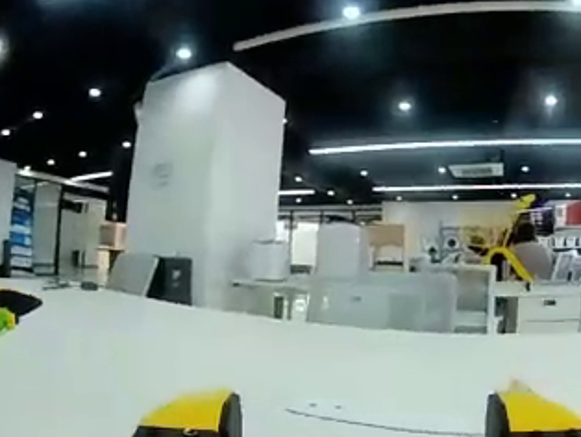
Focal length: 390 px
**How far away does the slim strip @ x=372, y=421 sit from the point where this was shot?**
41.8 cm

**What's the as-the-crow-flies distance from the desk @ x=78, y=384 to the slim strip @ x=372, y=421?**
40.9 cm

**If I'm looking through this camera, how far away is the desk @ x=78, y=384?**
47.1 cm

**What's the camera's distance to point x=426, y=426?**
38.9 cm

